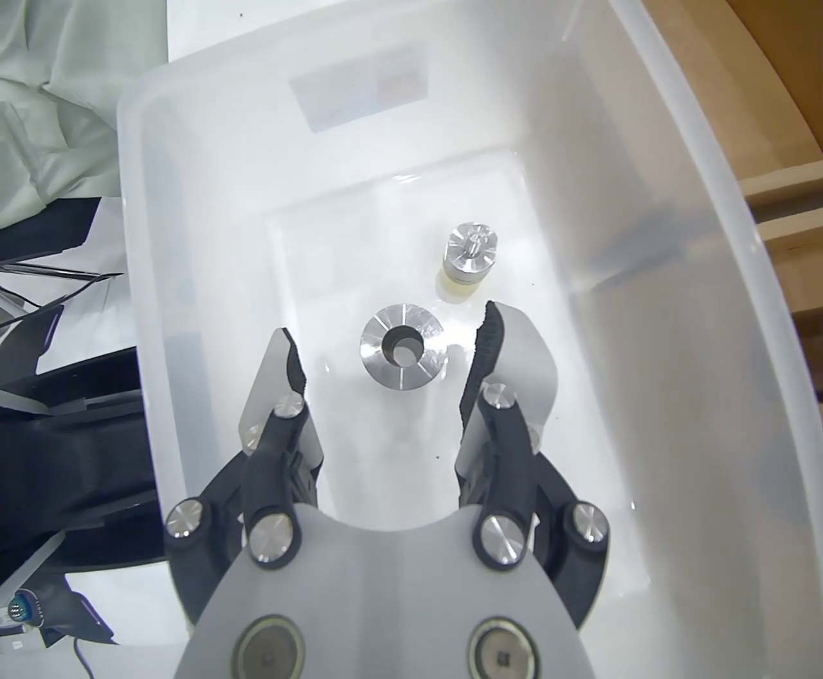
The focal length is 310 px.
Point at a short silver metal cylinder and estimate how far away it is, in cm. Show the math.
Position in the image: (401, 340)
Opposite edges: (360, 346), (446, 346)
Span in pixels = 446 - 360 = 86 px
Real span ~ 3.8 cm
Depth = focal length * real span / span in pixels = 310 * 3.8 / 86 = 13.7 cm
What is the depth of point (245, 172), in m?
0.17
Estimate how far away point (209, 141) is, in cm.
13.9
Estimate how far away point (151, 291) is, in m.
0.10
